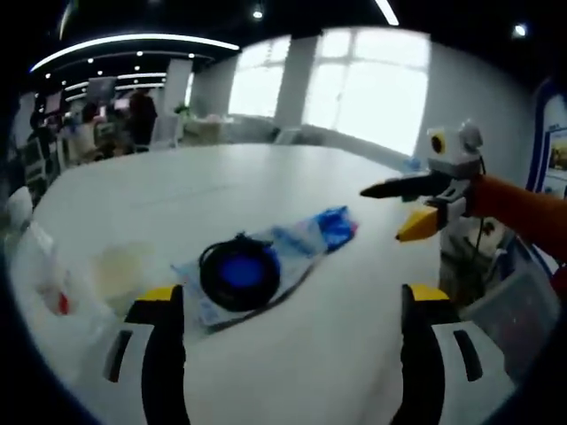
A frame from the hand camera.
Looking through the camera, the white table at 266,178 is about 0.6 m away.
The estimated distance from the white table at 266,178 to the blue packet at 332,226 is 0.3 m.
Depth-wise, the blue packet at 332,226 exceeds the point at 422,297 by 0.3 m.
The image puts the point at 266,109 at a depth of 3.2 m.
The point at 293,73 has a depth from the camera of 2.6 m.
